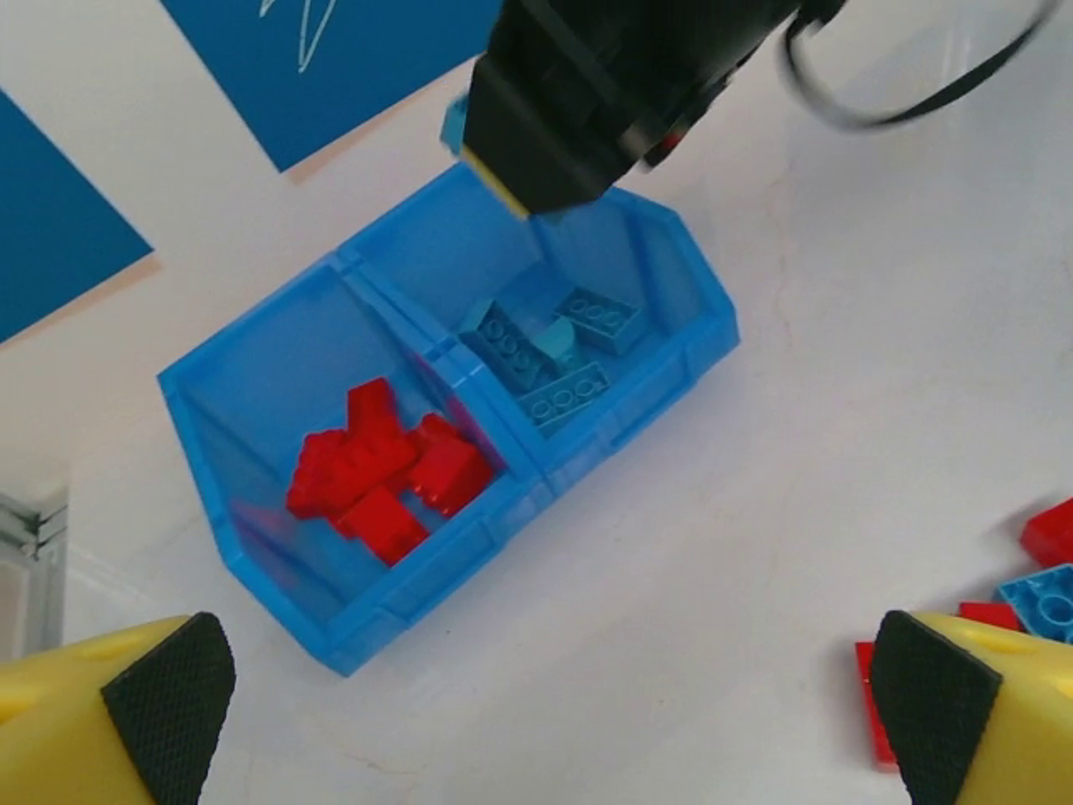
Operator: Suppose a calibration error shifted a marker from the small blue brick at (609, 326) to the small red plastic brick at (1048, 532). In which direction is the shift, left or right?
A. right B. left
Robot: A
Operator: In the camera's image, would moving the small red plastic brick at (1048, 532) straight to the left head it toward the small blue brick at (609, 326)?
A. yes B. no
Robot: A
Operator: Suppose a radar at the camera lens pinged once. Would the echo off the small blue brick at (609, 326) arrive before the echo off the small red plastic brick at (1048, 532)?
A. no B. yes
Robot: A
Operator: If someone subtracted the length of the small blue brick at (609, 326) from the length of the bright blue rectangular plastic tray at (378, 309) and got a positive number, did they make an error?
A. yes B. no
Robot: B
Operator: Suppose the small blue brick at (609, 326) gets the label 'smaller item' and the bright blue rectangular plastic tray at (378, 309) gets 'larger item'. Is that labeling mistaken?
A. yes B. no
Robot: B
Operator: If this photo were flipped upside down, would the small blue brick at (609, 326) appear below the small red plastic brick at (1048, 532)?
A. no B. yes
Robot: B
